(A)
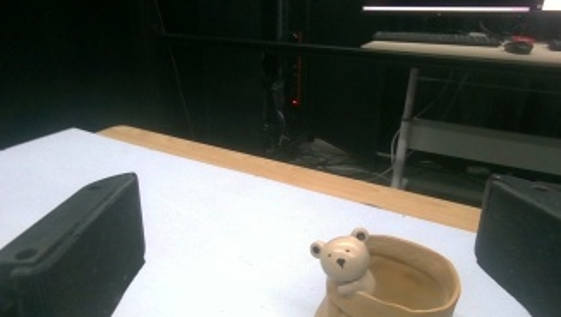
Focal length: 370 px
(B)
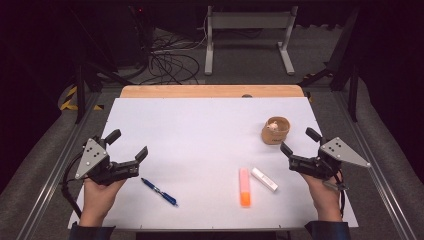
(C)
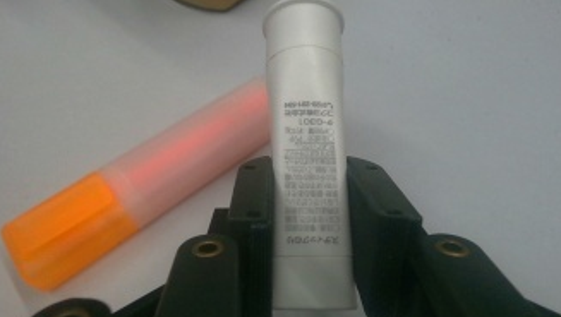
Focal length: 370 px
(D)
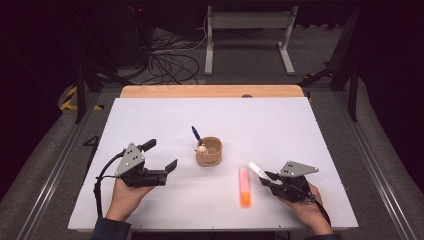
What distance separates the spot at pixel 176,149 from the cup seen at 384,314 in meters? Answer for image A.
Around 0.51 m, point to point.
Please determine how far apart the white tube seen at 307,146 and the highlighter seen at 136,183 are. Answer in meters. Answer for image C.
I'd say 0.07 m.
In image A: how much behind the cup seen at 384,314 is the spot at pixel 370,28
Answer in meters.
Something like 1.72 m.
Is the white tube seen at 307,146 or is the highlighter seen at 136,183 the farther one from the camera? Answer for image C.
The highlighter, by depth.
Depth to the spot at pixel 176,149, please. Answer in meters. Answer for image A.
0.65 m, roughly.
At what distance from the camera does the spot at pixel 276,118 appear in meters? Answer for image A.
Looks like 2.11 m.
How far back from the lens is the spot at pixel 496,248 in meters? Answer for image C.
It's roughly 0.13 m from the lens.
